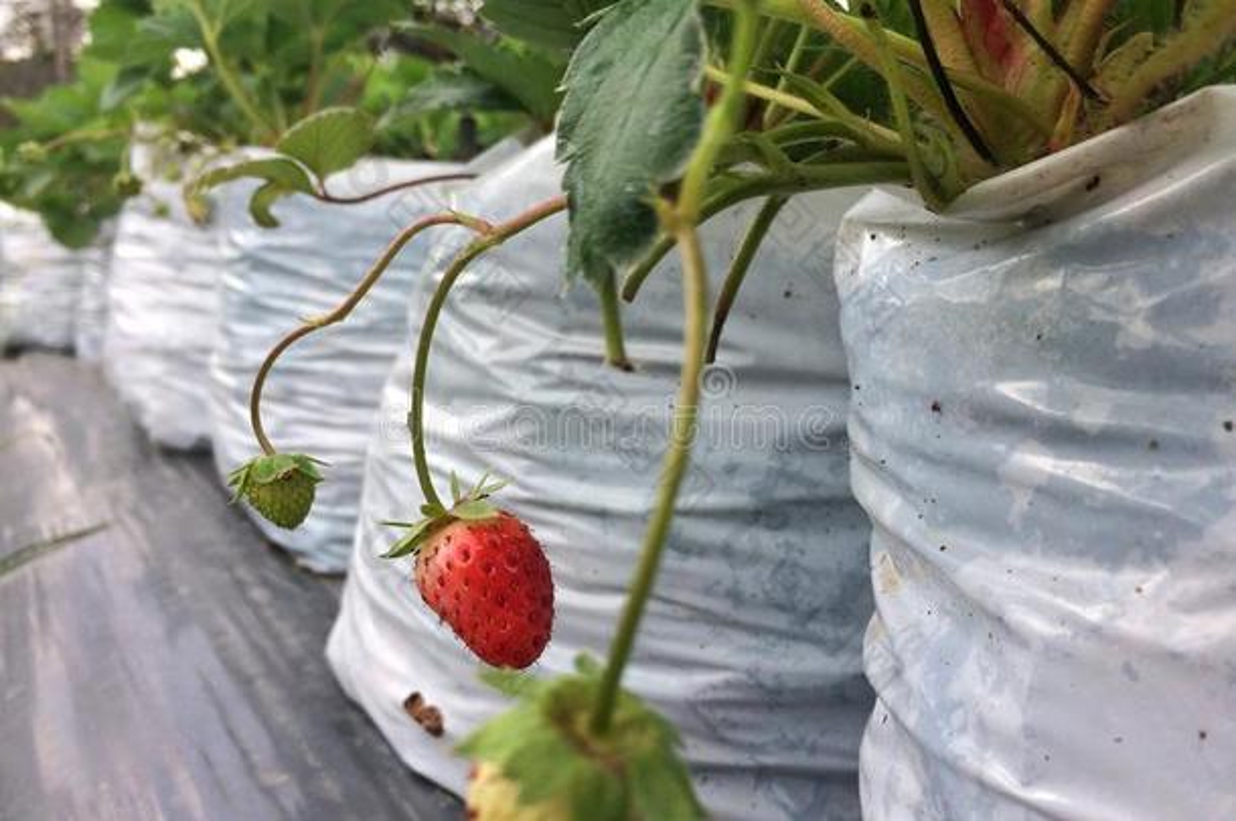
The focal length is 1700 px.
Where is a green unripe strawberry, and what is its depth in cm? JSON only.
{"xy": [278, 487], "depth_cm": 40.0}
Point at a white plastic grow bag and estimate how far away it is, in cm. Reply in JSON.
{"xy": [329, 359], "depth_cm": 78.1}
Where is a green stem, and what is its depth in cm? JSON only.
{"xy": [432, 321], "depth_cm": 36.7}
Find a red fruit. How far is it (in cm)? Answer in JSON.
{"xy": [489, 586], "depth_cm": 36.2}
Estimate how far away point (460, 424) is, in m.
0.539
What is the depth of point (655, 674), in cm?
49.2
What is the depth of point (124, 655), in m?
0.689
